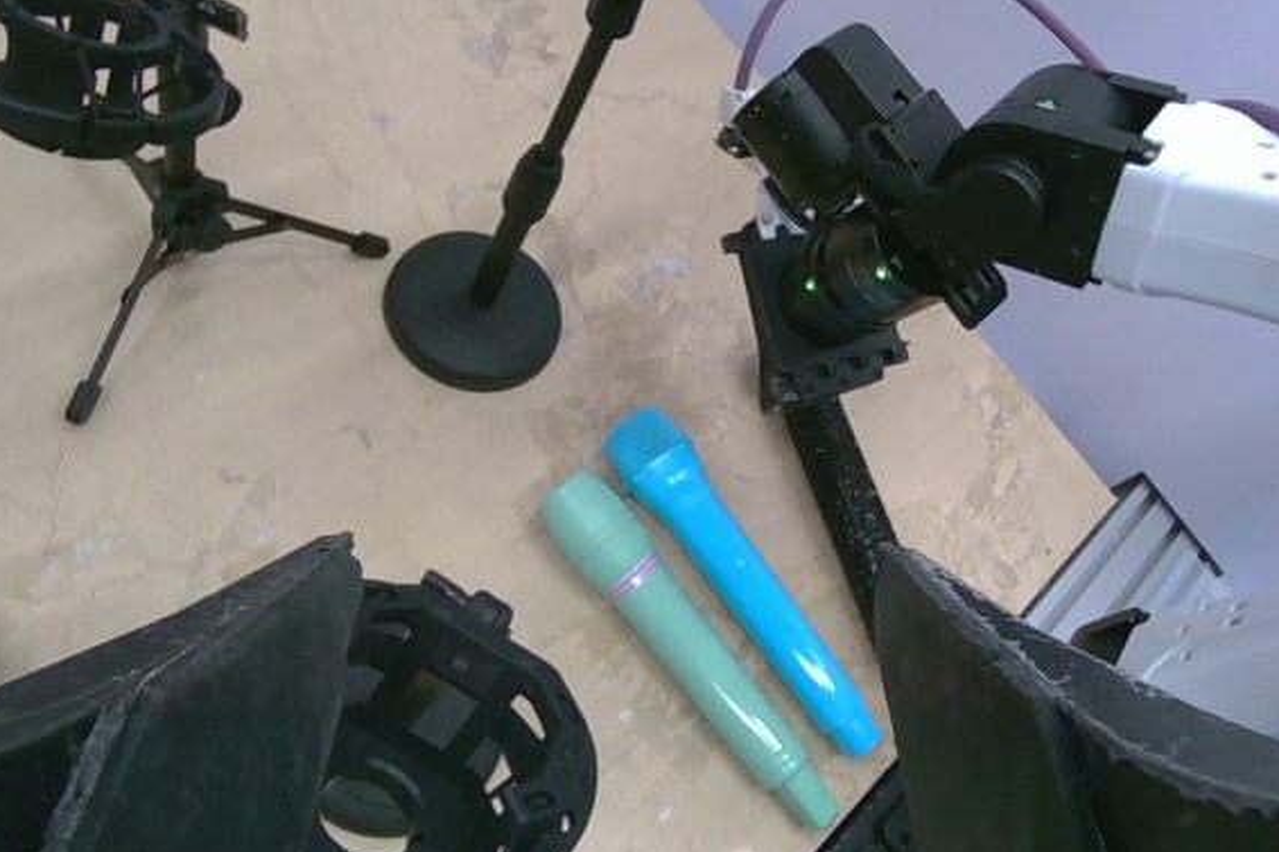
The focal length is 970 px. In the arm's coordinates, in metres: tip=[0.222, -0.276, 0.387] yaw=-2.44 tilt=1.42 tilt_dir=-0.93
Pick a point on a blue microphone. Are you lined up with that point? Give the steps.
Blue microphone: pixel (651, 450)
Going straight down, the gripper lands at: (407, 782)
Gap right in the image ≈ 0.134 m
Gap up in the image ≈ 0.219 m
Image right, in the arm's axes = (cos(yaw), sin(yaw)) = (cos(-2.44), sin(-2.44)) = (-0.764, -0.645)
Image up, in the arm's axes = (-sin(yaw), cos(yaw)) = (0.645, -0.764)
Move = gap right × image right + gap up × image up = 0.134 × (-0.764, -0.645) + 0.219 × (0.645, -0.764) = (0.039, -0.254) m
Goal = tip + move = (0.222, -0.276) + (0.039, -0.254) = (0.261, -0.530) m
Length of the move = √(0.039² + (-0.254)²) = 0.257 m
Lined up (within 0.02 m)? 0.257 ≥ 0.02, so no
